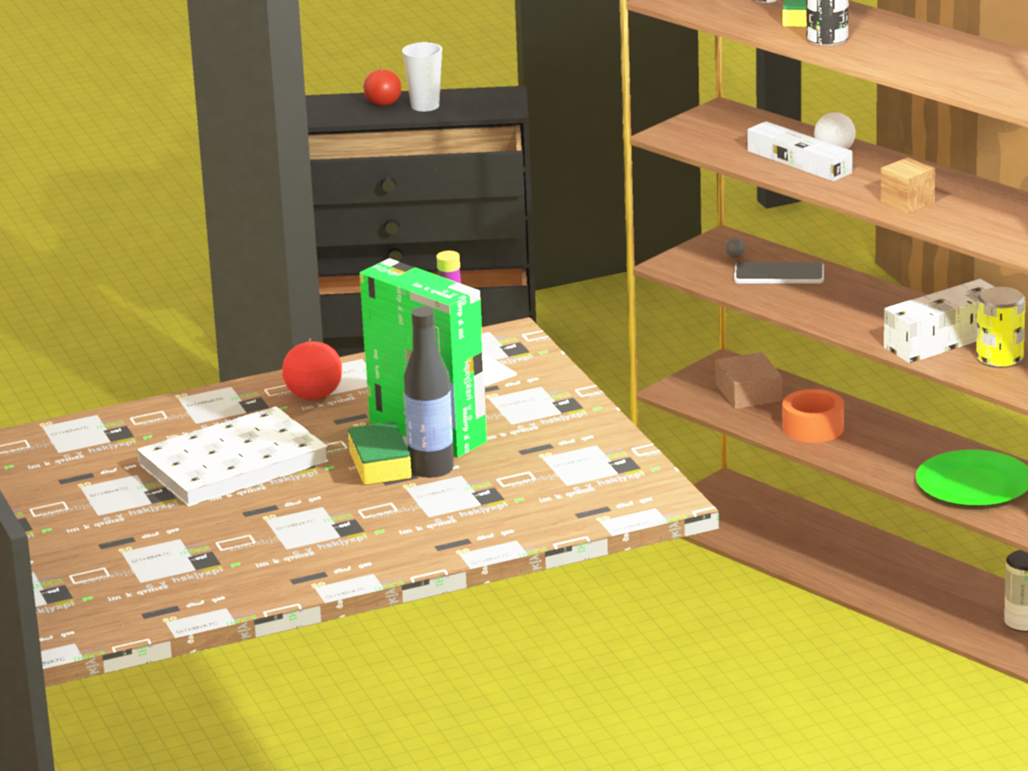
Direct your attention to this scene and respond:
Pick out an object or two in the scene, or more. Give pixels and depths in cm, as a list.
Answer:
- book (232,456): 466.3 cm
- bottle (427,401): 458.5 cm

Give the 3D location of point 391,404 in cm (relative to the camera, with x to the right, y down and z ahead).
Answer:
(-16.6, 2.6, 473.9)

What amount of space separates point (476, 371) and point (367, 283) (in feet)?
0.619

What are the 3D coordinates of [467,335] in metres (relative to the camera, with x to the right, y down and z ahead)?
(-0.062, -0.067, 4.626)

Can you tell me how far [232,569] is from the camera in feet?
14.558

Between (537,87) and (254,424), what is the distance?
2169 mm

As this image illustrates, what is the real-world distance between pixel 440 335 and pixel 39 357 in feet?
7.621

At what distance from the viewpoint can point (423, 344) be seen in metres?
4.564

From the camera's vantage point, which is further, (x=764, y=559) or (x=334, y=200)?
(x=334, y=200)

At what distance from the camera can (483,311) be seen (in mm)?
6545

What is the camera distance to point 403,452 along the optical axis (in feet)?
15.164

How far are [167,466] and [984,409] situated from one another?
7.322 ft

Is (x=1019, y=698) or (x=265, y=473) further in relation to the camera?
(x=1019, y=698)

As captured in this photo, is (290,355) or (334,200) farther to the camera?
(334,200)

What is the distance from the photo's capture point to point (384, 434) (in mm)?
4670

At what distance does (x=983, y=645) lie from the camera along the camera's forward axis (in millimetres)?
5672

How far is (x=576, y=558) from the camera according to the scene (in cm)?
447.4

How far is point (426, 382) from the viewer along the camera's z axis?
4574 millimetres
